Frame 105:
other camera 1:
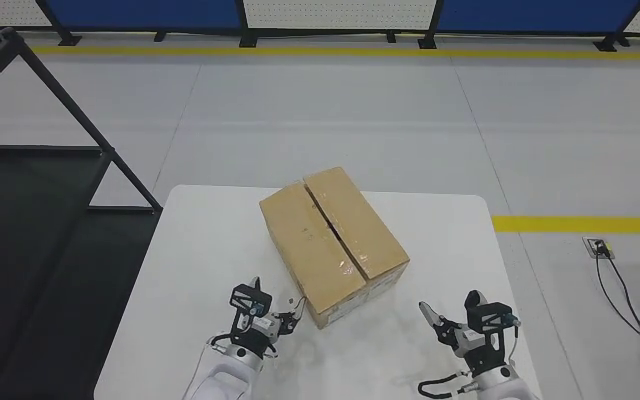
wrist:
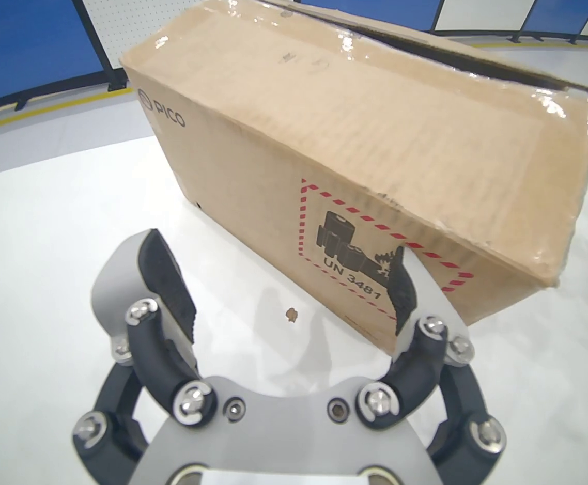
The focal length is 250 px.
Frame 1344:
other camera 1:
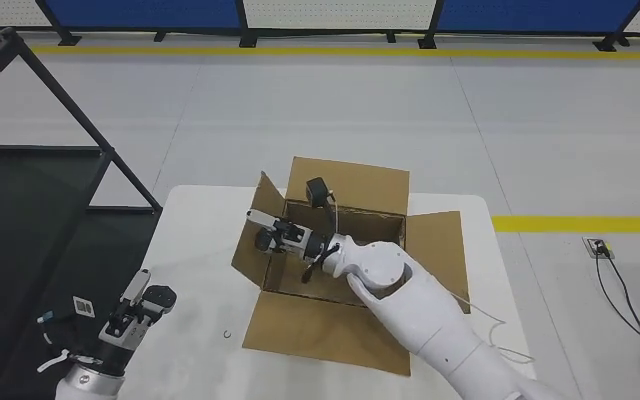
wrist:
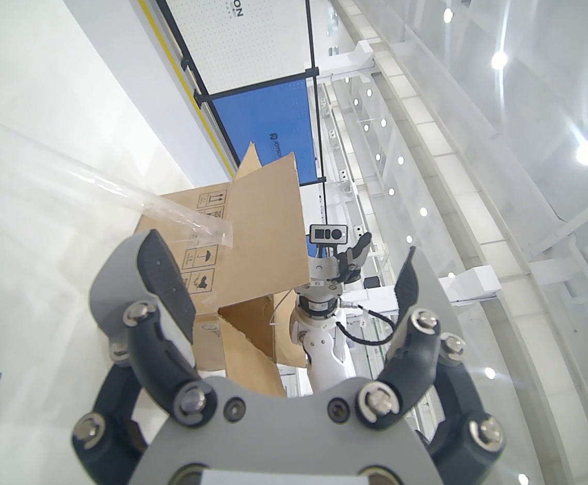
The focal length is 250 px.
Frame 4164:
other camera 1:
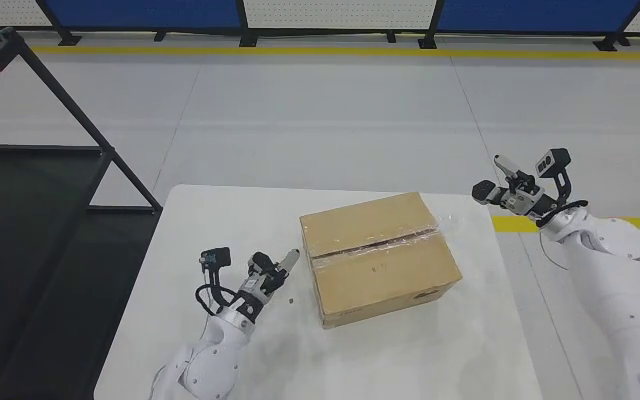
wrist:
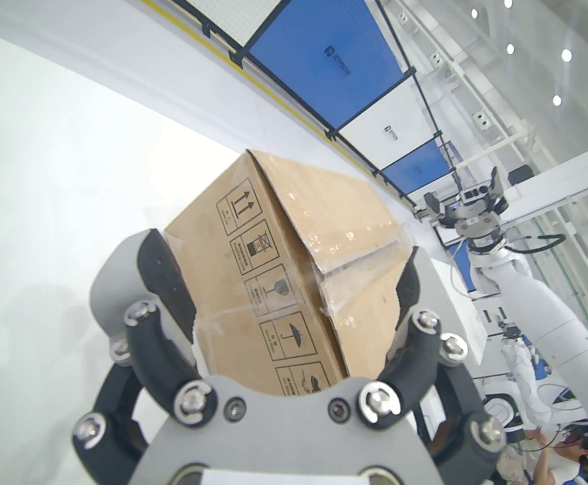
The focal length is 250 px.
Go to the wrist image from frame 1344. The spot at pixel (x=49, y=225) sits twenty-six centimetres from the camera.
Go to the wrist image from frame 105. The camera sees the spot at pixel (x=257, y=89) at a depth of fourteen centimetres.
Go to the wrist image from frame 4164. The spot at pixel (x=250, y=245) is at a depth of twenty centimetres.
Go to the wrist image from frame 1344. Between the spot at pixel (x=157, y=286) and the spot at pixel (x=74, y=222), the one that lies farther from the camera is the spot at pixel (x=74, y=222).
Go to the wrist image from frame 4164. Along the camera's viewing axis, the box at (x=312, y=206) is twenty-three centimetres out.
